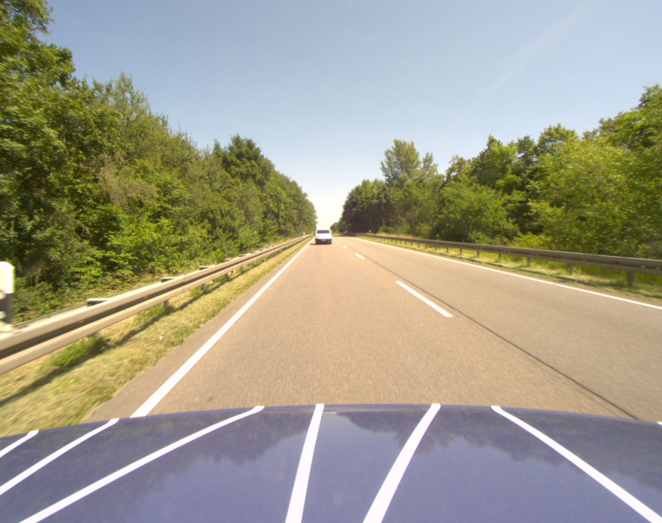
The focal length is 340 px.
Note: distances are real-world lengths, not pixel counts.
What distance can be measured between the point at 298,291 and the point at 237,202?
16029 mm

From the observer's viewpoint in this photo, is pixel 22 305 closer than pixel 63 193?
Yes

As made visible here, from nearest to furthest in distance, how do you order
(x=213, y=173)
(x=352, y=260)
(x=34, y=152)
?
(x=34, y=152) → (x=352, y=260) → (x=213, y=173)

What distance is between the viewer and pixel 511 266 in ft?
46.4

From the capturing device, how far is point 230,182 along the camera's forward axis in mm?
28877

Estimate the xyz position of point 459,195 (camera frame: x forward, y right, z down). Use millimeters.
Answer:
(27694, 10311, -5401)

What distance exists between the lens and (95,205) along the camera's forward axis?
12.9 m

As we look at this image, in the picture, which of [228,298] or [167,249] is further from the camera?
[167,249]

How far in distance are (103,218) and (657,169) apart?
62.8 feet

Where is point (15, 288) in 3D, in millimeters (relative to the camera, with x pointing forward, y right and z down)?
(7421, -6971, 598)

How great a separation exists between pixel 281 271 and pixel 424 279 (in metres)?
5.93

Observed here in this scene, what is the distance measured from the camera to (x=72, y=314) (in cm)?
689

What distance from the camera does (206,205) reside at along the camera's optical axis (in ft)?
67.8

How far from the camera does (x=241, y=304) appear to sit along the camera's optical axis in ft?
26.2

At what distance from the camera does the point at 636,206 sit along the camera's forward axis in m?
12.1

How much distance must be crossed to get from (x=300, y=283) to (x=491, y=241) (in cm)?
1912

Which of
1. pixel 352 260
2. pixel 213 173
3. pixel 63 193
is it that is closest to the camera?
pixel 63 193

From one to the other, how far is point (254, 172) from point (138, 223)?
65.8 feet

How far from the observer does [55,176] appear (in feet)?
25.8

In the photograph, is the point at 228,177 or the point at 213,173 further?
the point at 228,177

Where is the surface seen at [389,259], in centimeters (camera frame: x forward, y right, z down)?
(1829, 307, -15)

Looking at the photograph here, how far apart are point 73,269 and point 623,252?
1980 centimetres

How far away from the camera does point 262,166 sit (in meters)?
33.7
